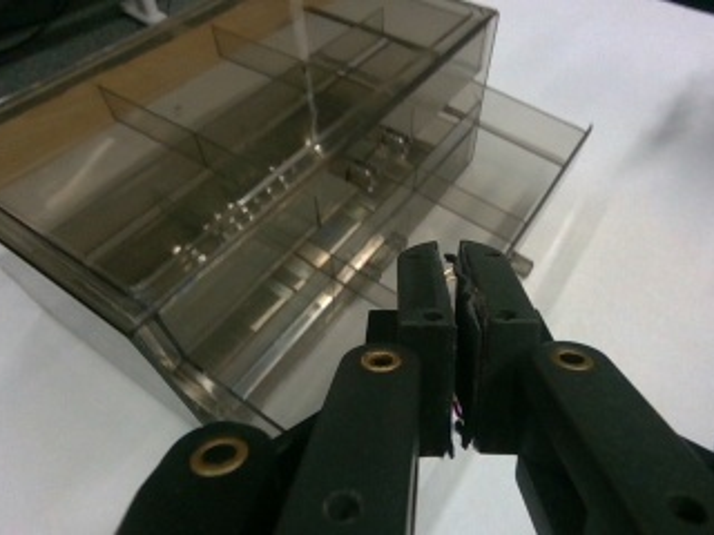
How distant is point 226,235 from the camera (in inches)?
6.30

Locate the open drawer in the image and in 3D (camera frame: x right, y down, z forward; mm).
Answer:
[487,168], at (90, -68, 327)

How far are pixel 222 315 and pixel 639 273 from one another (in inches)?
9.20

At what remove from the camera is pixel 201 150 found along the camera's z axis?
0.217 m

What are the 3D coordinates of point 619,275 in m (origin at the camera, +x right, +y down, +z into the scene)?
(0.153, 0.005, 0.270)

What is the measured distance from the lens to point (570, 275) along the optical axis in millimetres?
271

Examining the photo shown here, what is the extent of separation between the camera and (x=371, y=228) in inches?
9.56

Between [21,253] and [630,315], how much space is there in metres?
0.272

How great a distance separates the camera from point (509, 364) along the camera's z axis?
7.4 centimetres

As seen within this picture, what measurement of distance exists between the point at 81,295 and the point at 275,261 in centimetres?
6.4

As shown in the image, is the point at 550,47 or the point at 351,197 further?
the point at 550,47

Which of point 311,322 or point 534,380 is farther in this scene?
point 311,322

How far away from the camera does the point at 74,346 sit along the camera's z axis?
25.7 centimetres

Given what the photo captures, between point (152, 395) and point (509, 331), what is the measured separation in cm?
20.6

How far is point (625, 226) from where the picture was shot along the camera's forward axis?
0.957ft

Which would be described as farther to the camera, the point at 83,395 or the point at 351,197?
the point at 83,395

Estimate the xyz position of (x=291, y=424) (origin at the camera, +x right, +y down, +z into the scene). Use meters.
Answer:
(-0.030, 0.073, 0.227)

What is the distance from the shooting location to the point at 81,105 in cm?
22.9
